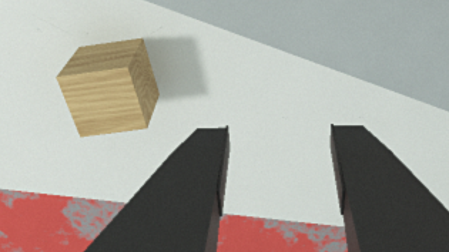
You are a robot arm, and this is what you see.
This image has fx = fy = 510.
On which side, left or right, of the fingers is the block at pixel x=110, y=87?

left

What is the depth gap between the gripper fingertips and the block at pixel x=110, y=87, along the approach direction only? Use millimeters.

~248 millimetres

